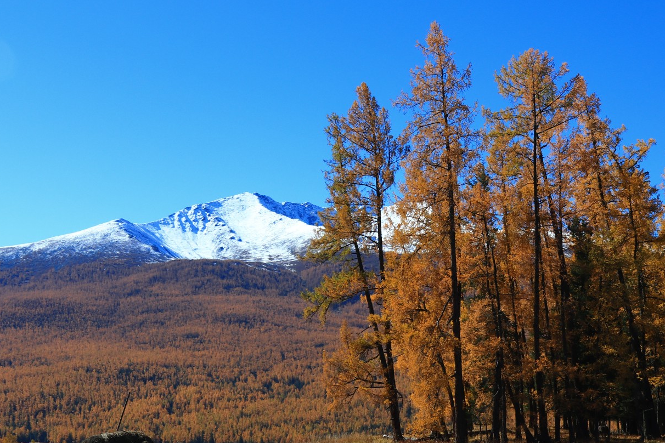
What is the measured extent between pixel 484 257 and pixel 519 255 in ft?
5.11

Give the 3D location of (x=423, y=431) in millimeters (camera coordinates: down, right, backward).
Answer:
(11412, 4888, -38437)

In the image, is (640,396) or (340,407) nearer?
(340,407)

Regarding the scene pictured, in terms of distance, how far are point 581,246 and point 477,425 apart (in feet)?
82.8

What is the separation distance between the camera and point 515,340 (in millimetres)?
33948

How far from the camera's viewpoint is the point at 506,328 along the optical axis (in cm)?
3734

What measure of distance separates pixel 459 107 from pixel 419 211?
4.67 meters

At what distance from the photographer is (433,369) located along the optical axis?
3142 cm

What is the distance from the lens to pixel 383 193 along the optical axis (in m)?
34.8

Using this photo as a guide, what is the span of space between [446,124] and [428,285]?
23.3 feet

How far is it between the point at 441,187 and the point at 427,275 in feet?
12.9

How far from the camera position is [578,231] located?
36.6 m

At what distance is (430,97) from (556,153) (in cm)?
617

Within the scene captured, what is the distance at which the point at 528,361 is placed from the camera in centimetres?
3112

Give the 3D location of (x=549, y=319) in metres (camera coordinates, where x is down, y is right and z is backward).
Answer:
(4.79, 10.40, -35.43)

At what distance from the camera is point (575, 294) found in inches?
1490

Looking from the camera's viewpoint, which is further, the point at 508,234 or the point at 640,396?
the point at 640,396

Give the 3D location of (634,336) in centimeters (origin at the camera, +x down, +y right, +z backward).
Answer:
(538, 1380, -3417)

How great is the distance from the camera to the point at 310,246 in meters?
35.4

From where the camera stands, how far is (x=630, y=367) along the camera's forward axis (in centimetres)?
3362
